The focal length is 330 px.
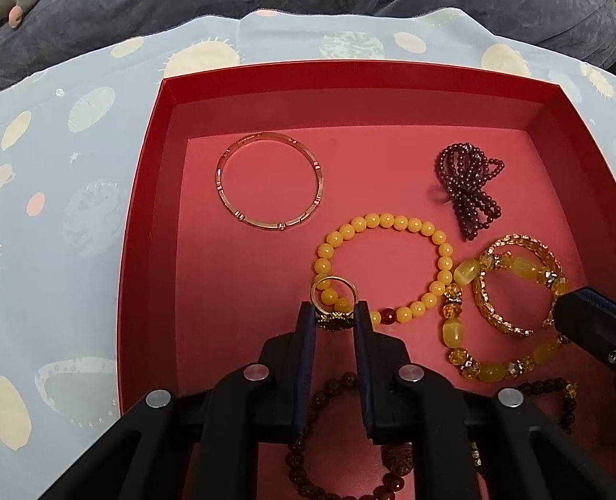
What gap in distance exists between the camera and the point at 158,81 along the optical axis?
0.660ft

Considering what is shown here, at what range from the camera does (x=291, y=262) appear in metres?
0.153

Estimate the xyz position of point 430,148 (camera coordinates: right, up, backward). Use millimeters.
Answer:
(73, 60, -177)

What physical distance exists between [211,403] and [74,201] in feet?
0.556

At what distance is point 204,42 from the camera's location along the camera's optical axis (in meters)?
0.215

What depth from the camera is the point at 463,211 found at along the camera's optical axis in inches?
6.22

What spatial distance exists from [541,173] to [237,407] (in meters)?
0.220

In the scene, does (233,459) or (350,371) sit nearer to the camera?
(233,459)

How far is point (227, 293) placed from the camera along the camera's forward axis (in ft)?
0.482

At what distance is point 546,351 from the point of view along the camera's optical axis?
130 millimetres

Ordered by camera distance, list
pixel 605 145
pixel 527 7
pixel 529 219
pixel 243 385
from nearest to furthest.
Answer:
pixel 243 385, pixel 529 219, pixel 605 145, pixel 527 7

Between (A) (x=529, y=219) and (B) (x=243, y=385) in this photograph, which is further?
(A) (x=529, y=219)

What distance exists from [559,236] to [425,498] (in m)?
0.184

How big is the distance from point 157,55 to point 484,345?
307 mm

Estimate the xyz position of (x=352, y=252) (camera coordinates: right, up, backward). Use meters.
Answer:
(0.021, -0.001, -0.155)

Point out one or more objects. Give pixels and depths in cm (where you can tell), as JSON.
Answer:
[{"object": "yellow bead bracelet", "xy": [384, 263]}, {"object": "pink bangle", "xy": [268, 179]}, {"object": "gold coil bracelet", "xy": [517, 286]}, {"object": "gold ring", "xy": [332, 300]}, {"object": "chunky amber bracelet", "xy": [501, 320]}, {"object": "red tray", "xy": [143, 211], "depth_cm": 11.9}]

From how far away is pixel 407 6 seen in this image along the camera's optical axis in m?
0.525

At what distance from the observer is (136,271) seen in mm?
110
